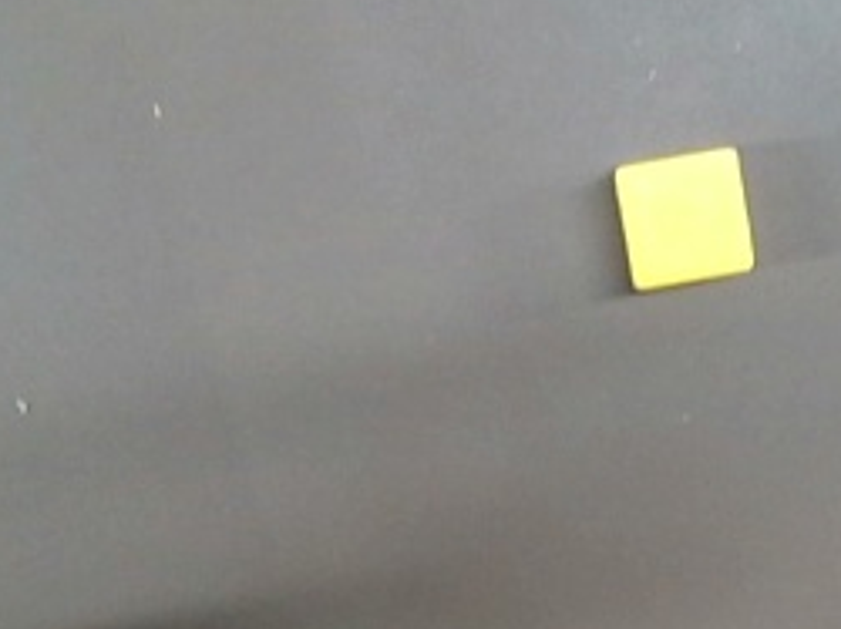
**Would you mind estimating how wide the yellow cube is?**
4.9 centimeters or so.

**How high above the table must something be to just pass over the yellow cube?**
It reaches 4.2 centimeters.

